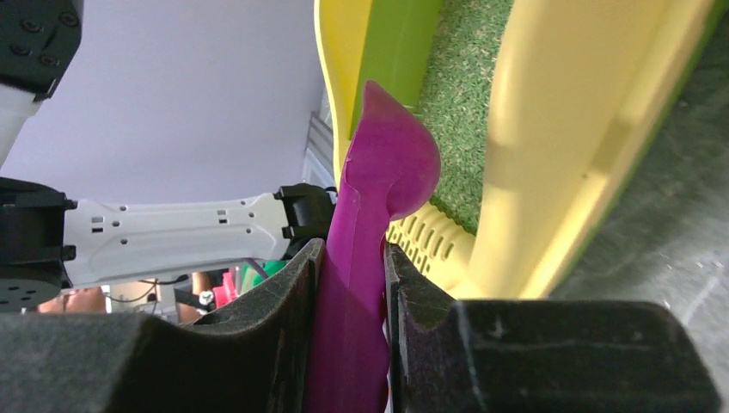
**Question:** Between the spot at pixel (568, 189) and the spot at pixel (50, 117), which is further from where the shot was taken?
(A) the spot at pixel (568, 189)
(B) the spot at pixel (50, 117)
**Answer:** B

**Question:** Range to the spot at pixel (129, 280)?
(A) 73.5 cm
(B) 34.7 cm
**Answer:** B

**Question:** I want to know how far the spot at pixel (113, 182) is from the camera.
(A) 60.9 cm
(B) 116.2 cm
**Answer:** A

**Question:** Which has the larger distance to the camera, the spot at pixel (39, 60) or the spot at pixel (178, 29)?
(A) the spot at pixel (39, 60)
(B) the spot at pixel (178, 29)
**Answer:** B

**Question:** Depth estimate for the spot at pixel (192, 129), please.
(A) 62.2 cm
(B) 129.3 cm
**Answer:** A

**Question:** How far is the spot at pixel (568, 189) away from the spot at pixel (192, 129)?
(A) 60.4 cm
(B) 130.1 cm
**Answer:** A

